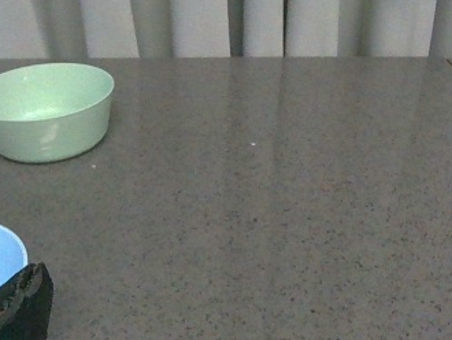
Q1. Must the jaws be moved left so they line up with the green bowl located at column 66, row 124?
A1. Yep

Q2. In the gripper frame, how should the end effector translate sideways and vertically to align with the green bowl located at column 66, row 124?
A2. The in-plane displacement from the gripper axis to the green bowl located at column 66, row 124 amounts to 121 mm to the left and 122 mm down.

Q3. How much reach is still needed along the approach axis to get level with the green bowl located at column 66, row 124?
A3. The forward distance from the fingertips along the tool axis to the green bowl located at column 66, row 124 is 298 mm.

